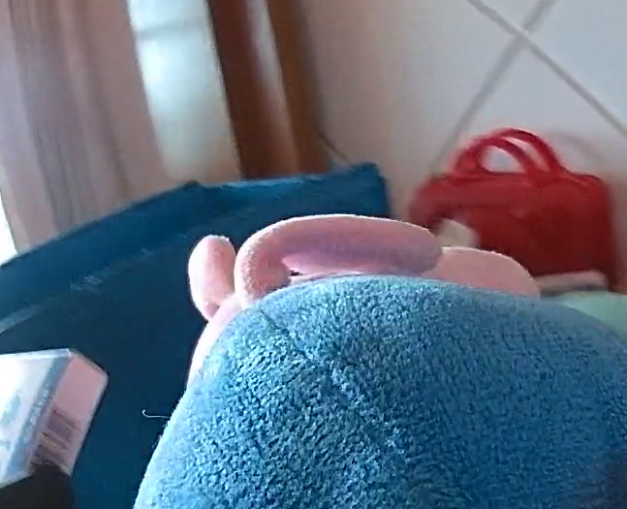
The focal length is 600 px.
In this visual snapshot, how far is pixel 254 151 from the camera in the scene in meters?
1.16

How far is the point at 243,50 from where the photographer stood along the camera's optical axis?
110.0 cm

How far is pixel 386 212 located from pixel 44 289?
498 millimetres

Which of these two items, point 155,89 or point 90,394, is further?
point 155,89

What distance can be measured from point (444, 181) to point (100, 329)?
1.846 ft

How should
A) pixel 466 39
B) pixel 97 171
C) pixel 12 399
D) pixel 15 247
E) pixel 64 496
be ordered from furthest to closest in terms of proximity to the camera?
1. pixel 97 171
2. pixel 15 247
3. pixel 466 39
4. pixel 12 399
5. pixel 64 496

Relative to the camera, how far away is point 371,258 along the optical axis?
0.14 metres

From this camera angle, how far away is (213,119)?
115.3cm

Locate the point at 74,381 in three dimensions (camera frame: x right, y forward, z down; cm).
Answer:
(-7.8, 17.8, 3.8)

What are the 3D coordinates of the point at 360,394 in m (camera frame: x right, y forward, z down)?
(0.005, 0.064, 0.015)

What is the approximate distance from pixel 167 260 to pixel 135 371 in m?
0.10

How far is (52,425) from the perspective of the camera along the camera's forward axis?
166mm

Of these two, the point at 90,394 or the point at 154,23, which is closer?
the point at 90,394

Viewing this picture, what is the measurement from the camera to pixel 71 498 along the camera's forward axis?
16.0 cm

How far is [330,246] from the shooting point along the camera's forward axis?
0.454 feet

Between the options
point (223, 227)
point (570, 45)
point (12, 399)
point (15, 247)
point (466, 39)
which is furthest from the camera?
point (15, 247)

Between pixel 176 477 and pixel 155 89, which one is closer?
pixel 176 477

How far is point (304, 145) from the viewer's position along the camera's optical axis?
3.643ft

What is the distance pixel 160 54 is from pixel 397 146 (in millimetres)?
567

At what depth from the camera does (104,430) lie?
0.47 m

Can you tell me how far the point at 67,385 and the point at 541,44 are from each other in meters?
0.82

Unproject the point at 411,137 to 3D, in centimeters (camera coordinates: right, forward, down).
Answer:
(16.6, 102.5, -20.7)

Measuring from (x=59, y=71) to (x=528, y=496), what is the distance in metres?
1.96
